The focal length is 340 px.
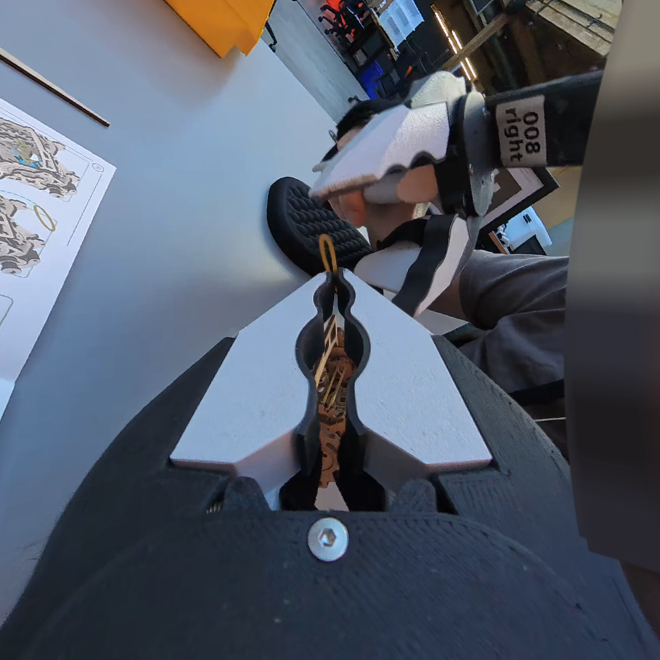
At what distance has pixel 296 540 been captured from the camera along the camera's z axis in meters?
0.053

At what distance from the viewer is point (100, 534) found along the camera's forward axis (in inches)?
2.31

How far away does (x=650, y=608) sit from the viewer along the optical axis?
238 mm

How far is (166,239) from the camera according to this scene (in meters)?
0.230

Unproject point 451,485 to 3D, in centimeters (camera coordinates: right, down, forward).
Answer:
(2.2, 2.7, 6.2)

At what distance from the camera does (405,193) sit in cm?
20.0

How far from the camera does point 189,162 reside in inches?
10.97

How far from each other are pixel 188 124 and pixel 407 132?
25.1 centimetres

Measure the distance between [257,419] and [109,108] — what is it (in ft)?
0.921

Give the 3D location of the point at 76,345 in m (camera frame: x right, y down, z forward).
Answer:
(-0.120, 0.006, 0.166)

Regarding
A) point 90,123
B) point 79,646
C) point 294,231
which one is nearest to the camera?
point 79,646

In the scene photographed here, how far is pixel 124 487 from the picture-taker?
0.211ft

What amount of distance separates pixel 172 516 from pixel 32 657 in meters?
0.020

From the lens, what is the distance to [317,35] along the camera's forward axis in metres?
4.376

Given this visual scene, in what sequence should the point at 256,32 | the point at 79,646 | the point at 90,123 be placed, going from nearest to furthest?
the point at 79,646
the point at 90,123
the point at 256,32

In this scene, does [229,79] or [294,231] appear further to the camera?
[229,79]

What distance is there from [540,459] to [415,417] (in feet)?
0.079

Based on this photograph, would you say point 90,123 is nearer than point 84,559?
No

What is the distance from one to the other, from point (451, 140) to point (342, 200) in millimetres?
74

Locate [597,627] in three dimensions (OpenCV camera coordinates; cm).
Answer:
(3.4, 3.7, 4.4)

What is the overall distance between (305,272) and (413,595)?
1.037 feet

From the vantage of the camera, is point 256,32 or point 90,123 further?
point 256,32

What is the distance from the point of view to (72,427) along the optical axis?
0.506 ft
